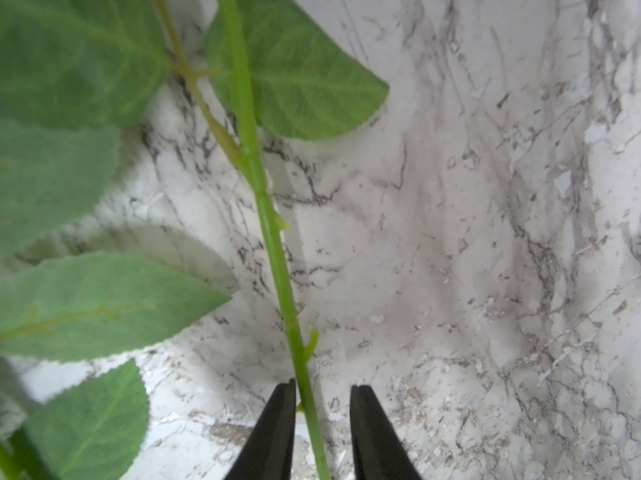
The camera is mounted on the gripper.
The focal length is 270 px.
> Need depth of the point at (x=181, y=94) from the camera.
7.1 cm
> Out of the point at (x=497, y=205) and the point at (x=479, y=413), which one is the farther away?
The point at (x=479, y=413)
> Guess how far the point at (x=170, y=195) is from the lens.
7.6 cm
> 4 cm: is the point at (x=91, y=371) farther than that from the camera? Return a boolean.
True
> i need the depth for the point at (x=195, y=235)
8.0 cm
> Estimate how far from the lens the point at (x=103, y=136) is.
6.2 cm
